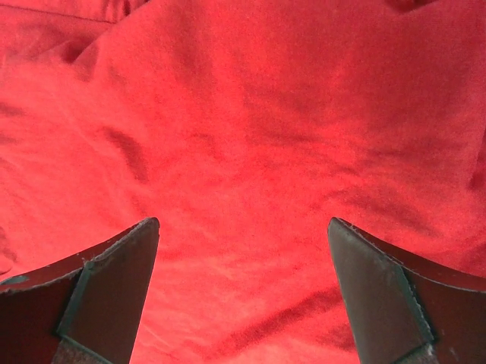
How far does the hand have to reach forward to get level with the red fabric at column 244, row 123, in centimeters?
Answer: 7.8 centimeters
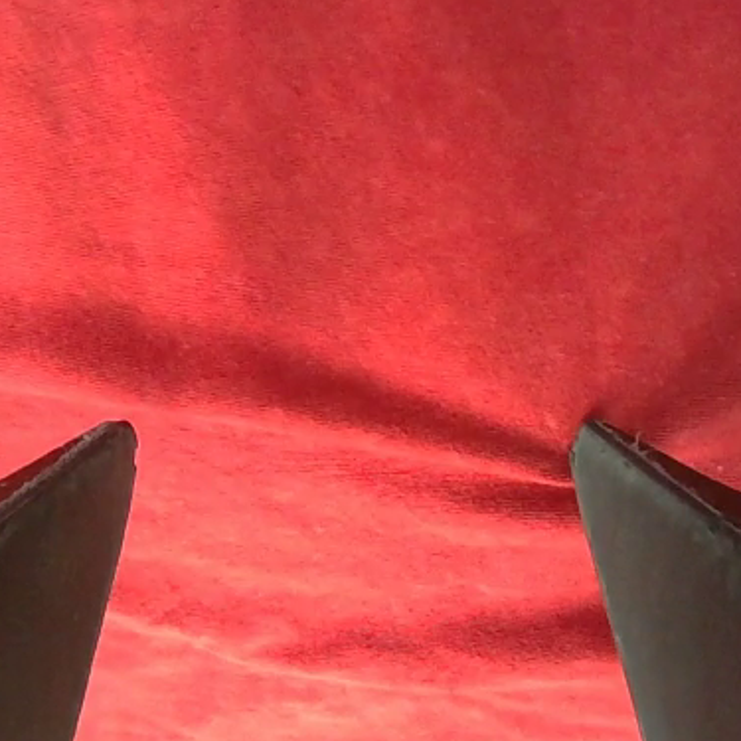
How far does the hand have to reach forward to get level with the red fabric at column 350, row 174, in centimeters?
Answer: 2.3 centimeters
